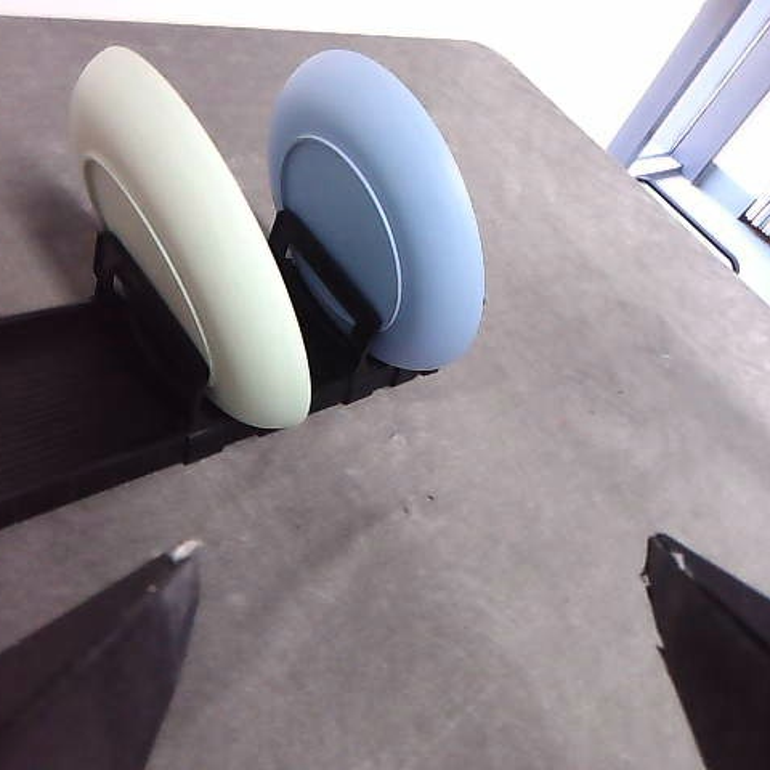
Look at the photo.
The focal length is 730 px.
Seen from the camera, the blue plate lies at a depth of 376 millimeters.
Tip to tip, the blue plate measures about 182 millimeters.
